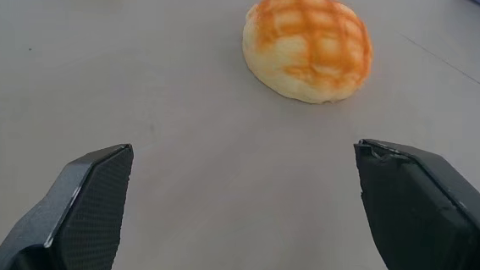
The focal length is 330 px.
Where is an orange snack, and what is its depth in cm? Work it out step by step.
Location: (306, 46)
Edge pixels: (243, 30), (371, 62)
Span in the image = sqrt((371 - 243)**2 + (62 - 30)**2) = 132 px
True span ~ 9.4 cm
Depth = focal length * true span / span in the image = 330 * 9.4 / 132 = 23.5 cm
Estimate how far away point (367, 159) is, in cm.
9.3
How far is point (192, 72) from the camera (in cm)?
22.8
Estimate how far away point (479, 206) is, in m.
0.06
